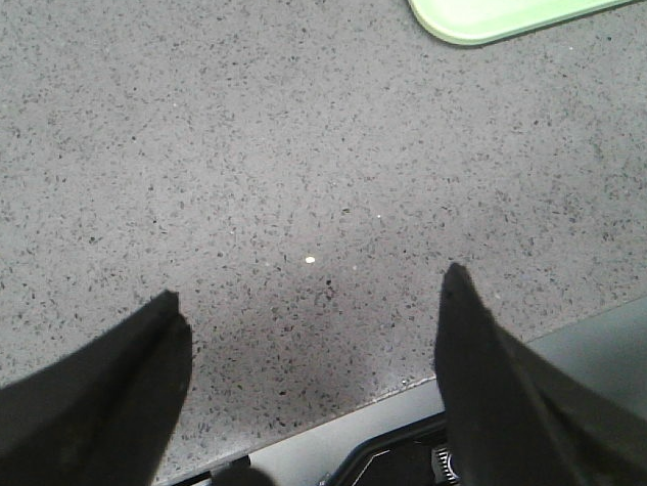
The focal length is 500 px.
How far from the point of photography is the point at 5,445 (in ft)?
0.201

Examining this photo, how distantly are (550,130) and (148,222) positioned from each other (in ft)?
0.764

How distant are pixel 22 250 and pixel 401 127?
0.216 m

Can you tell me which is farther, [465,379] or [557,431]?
[465,379]

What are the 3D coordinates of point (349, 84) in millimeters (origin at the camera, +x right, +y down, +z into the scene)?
(15, -95, 296)

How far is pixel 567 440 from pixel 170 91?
0.914ft

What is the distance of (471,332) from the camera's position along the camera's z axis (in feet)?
0.330

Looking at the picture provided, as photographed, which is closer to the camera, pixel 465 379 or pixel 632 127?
pixel 465 379

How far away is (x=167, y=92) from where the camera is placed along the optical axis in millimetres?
293

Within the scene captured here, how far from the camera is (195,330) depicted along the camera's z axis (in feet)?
0.839

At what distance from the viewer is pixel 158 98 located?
11.47 inches

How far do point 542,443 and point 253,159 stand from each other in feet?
0.761

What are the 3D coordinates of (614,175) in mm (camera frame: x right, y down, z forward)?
(164, -38, 283)

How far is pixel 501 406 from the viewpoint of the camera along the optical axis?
0.288ft

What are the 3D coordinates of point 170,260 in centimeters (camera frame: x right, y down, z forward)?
(-8.1, 0.9, 26.5)

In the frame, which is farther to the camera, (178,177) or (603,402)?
(178,177)

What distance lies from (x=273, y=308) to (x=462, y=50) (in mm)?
193

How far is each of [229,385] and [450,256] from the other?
0.131 m

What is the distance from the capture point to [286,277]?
0.866 feet

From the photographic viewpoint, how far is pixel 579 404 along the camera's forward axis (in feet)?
0.250

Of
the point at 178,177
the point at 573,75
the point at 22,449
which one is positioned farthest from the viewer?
the point at 573,75

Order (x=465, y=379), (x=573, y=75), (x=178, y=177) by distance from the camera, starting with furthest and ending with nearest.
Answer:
(x=573, y=75)
(x=178, y=177)
(x=465, y=379)

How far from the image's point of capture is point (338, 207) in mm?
275
